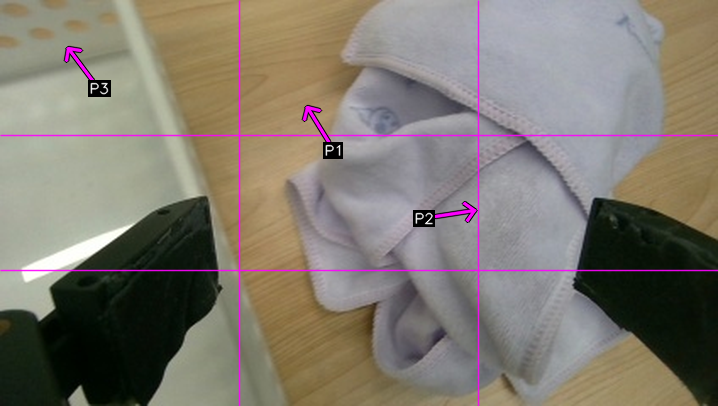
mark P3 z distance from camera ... 177 millimeters
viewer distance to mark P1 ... 206 millimeters
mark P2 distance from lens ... 153 millimeters
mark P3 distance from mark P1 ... 118 millimeters
